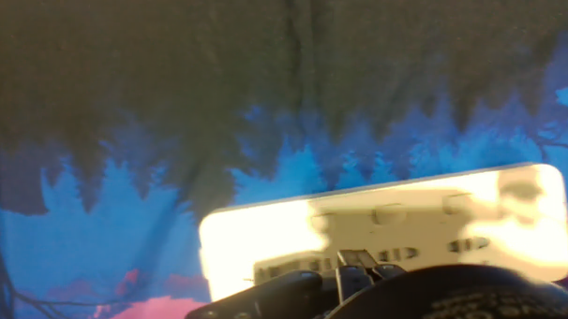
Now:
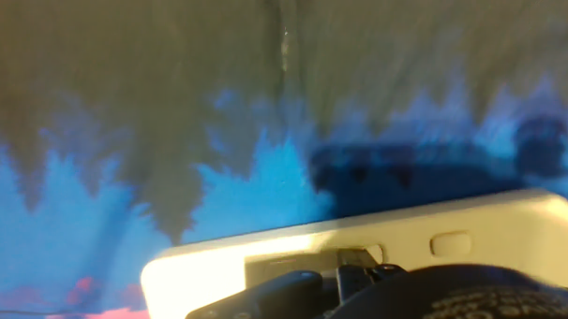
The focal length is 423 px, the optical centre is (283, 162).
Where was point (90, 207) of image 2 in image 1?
[139, 207]
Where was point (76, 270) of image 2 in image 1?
[125, 262]
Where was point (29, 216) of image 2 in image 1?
[87, 216]
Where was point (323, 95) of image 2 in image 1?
[334, 111]
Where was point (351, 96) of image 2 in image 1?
[357, 111]
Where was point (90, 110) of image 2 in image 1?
[142, 126]
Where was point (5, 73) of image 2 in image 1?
[71, 96]
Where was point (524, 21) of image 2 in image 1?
[493, 50]
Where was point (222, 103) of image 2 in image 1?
[252, 118]
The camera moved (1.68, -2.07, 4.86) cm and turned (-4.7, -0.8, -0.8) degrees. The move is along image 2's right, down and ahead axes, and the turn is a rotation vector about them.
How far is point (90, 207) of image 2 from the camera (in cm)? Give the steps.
Same point in image 1: (139, 207)
Lens distortion: small
With the camera's turn undone = (139, 207) rotated by (4.7, 0.8, 0.8) degrees = (146, 170)
Parallax in x = 146 - 90 = 56 px
Pixels from centre = 146 - 283 = -137 px
Depth = (focal length * move right - pixels from centre * move ahead) / parallax = (423 * 1.68 - (-137) * 4.86) / 56 = (710.64 - (-665.82)) / 56 = 1376.46 / 56 = 24.6 cm
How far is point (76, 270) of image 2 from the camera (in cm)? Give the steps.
Same point in image 1: (125, 262)
Lens distortion: small
With the camera's turn undone = (125, 262) rotated by (4.7, 0.8, 0.8) degrees = (133, 223)
Parallax in x = 133 - 76 = 57 px
Pixels from centre = 133 - 283 = -150 px
Depth = (focal length * move right - pixels from centre * move ahead) / parallax = (423 * 1.68 - (-150) * 4.86) / 57 = (710.64 - (-729)) / 57 = 1439.64 / 57 = 25.3 cm
